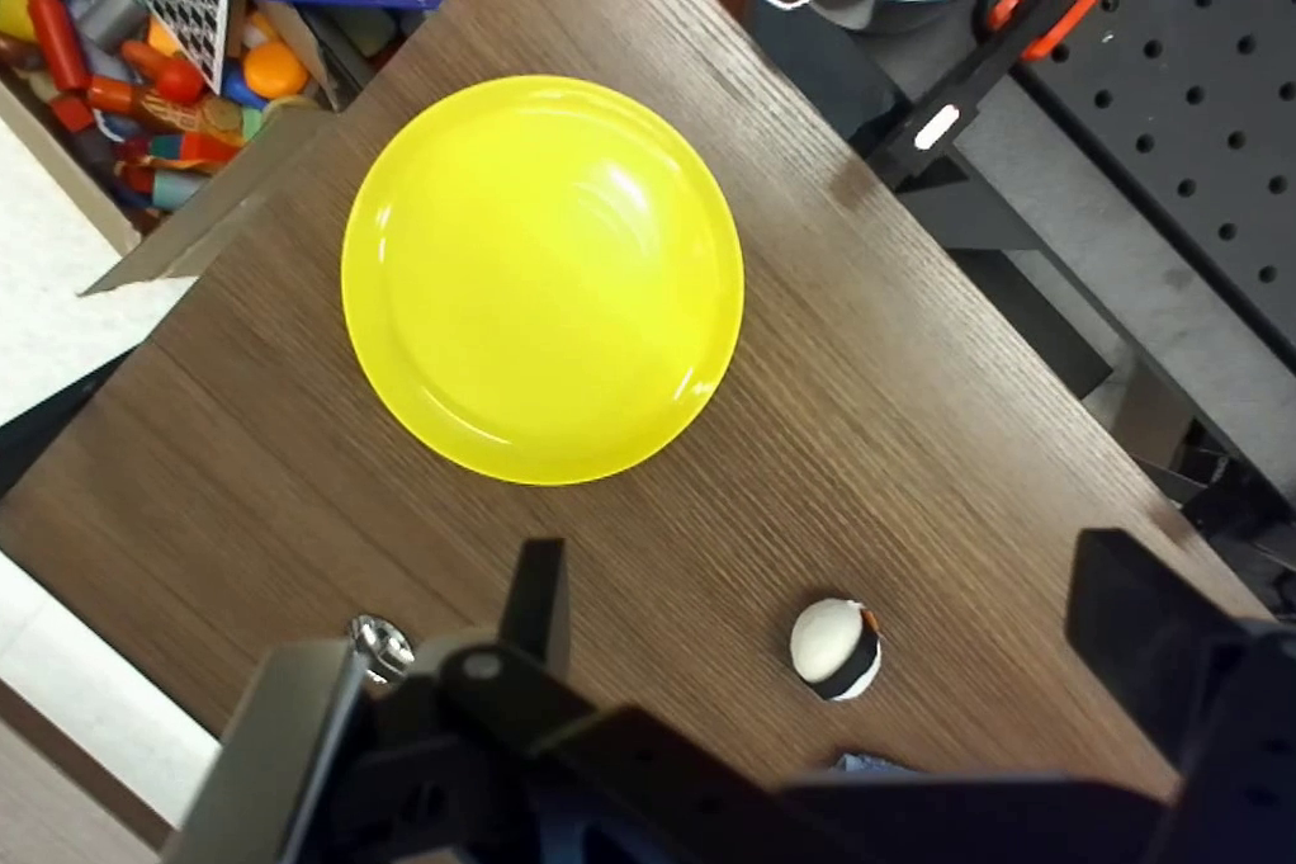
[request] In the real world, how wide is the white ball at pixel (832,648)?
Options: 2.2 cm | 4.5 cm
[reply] 4.5 cm
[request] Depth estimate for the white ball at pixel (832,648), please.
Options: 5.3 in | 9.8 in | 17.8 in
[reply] 17.8 in
